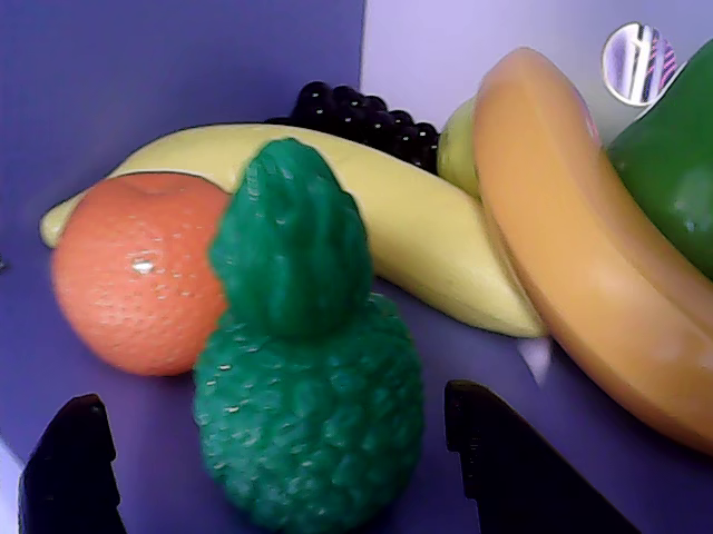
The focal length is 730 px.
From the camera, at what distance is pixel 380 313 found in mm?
118

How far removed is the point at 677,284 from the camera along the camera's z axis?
149 mm

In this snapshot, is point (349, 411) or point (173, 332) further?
point (173, 332)

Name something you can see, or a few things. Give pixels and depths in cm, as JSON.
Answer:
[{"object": "pineapple", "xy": [306, 389], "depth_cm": 10.7}, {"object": "orange", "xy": [128, 273], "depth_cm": 14.9}, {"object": "yellow banana", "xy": [435, 246], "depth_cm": 19.4}, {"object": "larger orange-yellow banana", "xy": [579, 289], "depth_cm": 15.5}]

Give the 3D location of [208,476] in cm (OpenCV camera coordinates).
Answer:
(-3.4, 4.2, 14.2)

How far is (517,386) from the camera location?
0.175 m

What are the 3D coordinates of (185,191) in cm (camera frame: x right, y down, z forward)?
(-4.3, -1.6, 15.9)

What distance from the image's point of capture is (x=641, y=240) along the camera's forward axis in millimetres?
157

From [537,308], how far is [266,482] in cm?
7.8

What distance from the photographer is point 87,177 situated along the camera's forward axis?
244 millimetres

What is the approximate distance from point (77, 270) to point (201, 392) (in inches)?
2.14

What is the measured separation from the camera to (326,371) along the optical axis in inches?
4.29

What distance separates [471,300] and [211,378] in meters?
0.089

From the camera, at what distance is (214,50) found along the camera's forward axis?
0.279m

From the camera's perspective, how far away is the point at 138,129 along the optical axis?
0.838ft

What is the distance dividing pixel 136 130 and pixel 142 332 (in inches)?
4.96

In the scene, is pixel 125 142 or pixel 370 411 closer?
pixel 370 411

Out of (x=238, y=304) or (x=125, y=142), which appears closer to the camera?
(x=238, y=304)
